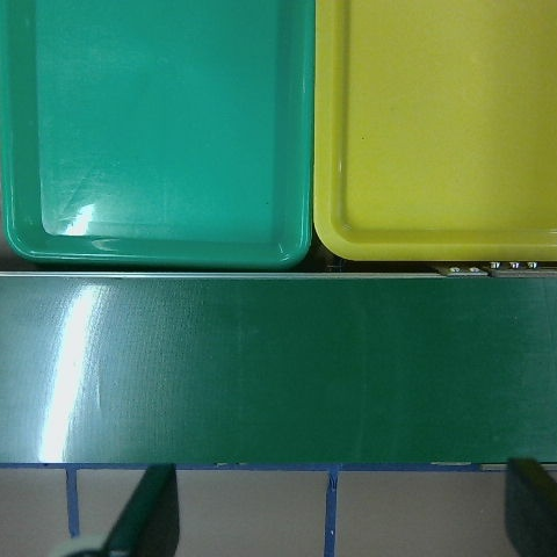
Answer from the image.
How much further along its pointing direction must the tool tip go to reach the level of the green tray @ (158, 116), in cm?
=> 30.8 centimetres
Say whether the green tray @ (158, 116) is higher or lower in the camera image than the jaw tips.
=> higher
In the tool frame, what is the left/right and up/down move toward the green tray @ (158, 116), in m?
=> left by 0.129 metres / up by 0.160 metres
